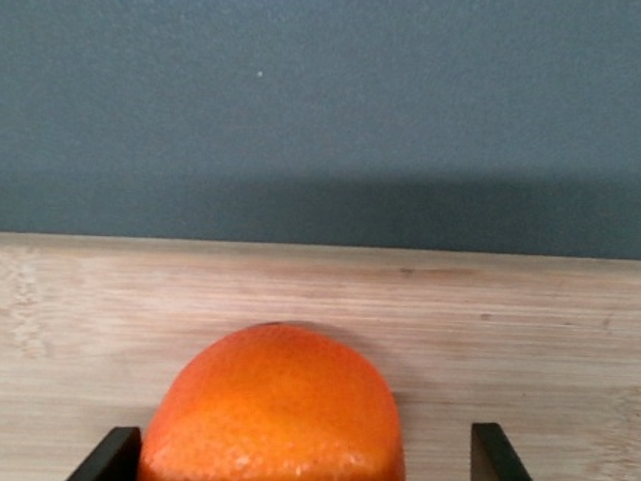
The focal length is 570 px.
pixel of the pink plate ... Can't see any pink plate.
fingertip-to-orange at (271, 454) lateral offset ... Left by 6 millimetres.
